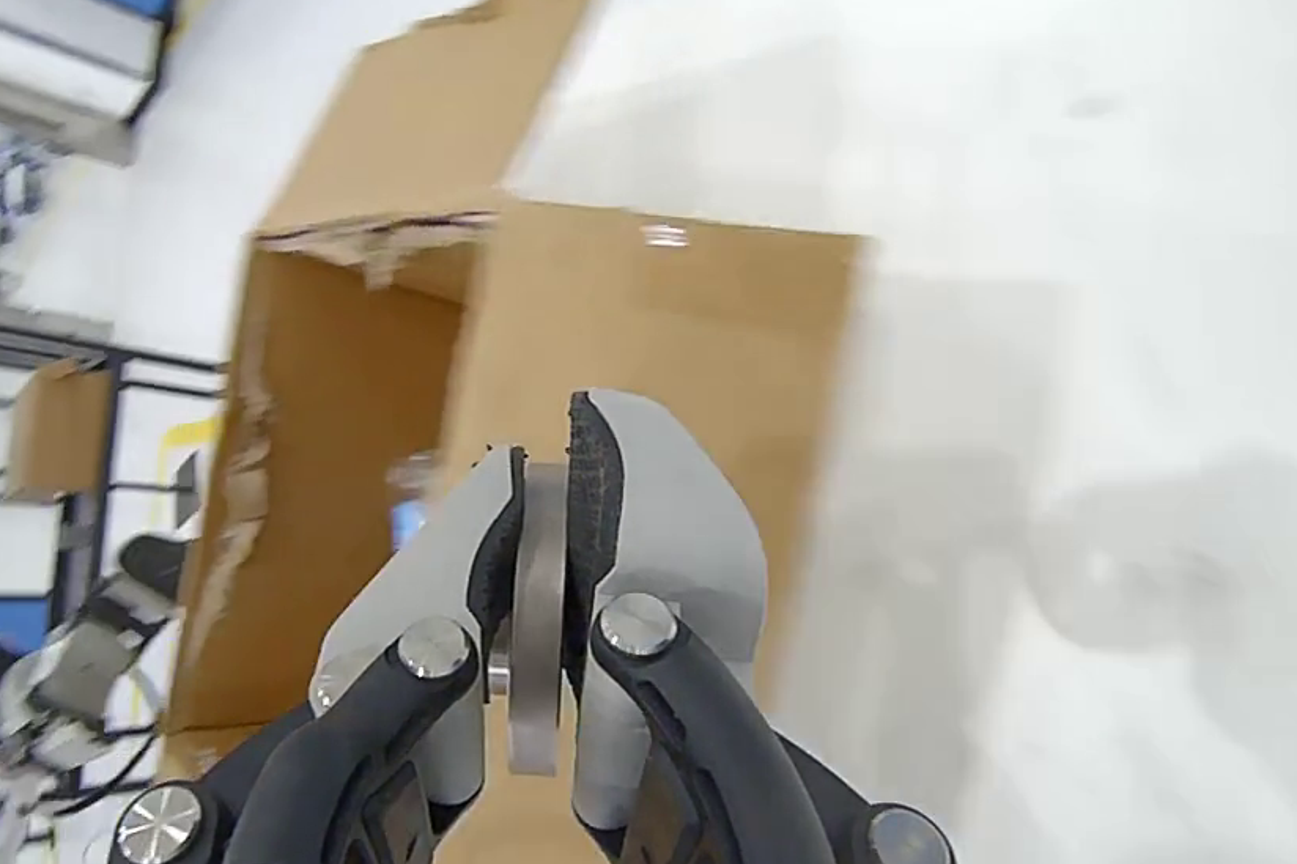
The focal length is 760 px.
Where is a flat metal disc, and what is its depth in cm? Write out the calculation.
Pixel: (534, 639)
Opposite edges: (533, 776), (540, 463)
Size in pixels = sqrt((540 - 533)^2 + (776 - 463)^2) = 313 px
Real size ≈ 4.5 cm
Depth = focal length * real size / size in pixels = 760 * 4.5 / 313 = 10.9 cm
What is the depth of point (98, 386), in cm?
125.4
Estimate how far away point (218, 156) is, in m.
3.103
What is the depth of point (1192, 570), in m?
0.225
